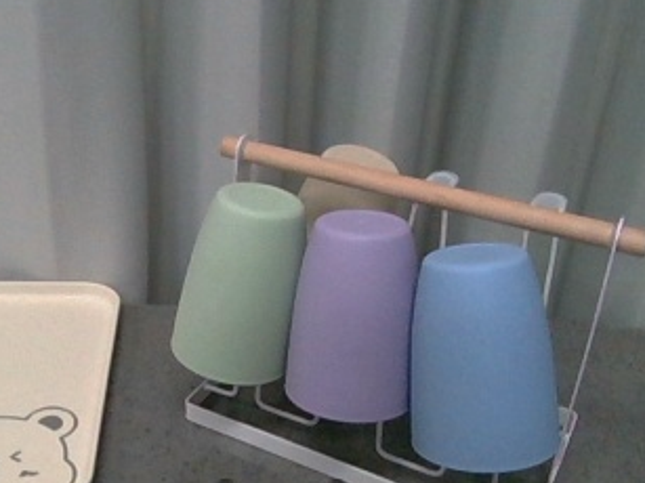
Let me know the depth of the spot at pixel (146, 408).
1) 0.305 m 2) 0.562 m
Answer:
2) 0.562 m
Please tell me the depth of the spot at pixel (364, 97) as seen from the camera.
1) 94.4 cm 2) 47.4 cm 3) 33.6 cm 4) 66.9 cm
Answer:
4) 66.9 cm
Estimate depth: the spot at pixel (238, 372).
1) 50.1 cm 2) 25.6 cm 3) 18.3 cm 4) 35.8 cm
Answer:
1) 50.1 cm
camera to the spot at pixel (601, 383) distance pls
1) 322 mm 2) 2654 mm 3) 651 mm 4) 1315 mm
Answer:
3) 651 mm
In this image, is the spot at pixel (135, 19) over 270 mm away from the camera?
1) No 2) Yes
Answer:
2) Yes
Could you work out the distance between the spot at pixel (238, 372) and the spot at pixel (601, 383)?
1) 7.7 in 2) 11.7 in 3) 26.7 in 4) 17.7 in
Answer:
2) 11.7 in
